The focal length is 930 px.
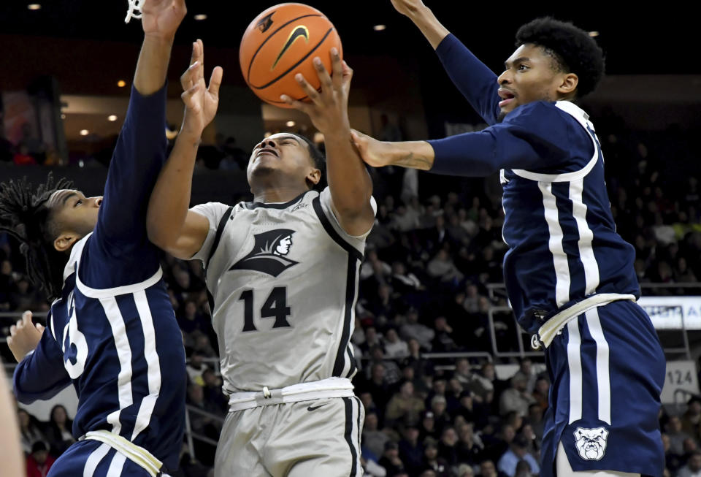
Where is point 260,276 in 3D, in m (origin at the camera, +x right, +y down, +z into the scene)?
(-0.33, 0.14, 3.43)

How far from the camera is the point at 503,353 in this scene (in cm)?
1398

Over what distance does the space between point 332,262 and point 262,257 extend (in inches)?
10.3

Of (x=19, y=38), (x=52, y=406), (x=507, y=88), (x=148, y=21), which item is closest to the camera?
(x=148, y=21)

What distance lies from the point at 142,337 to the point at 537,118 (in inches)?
61.0

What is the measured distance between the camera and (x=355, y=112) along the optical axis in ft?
64.7

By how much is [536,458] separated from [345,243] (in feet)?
30.4

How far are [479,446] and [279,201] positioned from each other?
9.09 metres

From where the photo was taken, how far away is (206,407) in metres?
10.9

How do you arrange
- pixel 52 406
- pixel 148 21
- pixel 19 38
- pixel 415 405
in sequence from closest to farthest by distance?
1. pixel 148 21
2. pixel 52 406
3. pixel 415 405
4. pixel 19 38

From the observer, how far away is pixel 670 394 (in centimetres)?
1448

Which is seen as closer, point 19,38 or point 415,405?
point 415,405

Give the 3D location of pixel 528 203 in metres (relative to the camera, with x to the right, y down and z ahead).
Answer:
(0.66, -0.13, 3.48)

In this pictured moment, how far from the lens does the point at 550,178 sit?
338cm

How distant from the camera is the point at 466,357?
13.9 metres

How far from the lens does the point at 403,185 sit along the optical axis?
17.8m

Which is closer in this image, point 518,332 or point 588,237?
point 588,237

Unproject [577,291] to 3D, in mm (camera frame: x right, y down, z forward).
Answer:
(816, 189, 3352)

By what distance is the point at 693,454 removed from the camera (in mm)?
12555

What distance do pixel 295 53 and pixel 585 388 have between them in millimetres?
1509

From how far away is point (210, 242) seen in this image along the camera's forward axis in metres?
3.54

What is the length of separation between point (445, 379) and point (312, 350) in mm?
10209
